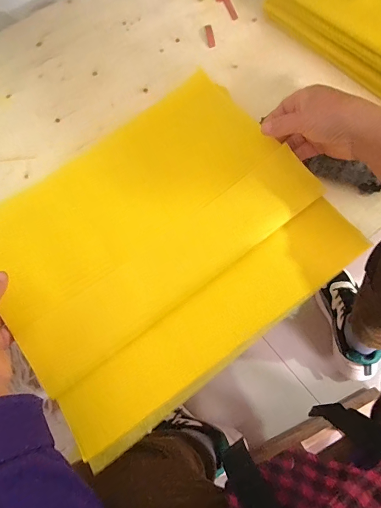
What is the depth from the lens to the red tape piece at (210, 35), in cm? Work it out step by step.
Edges: (207, 25), (212, 47)
True size across the line of sight ≈ 3.6 cm
Size in pixels = sqrt((212 - 207)^2 + (47 - 25)^2) = 23 px
Focal length ≈ 330 px
Depth = focal length * true size / size in pixels = 330 * 3.6 / 23 = 51.7 cm
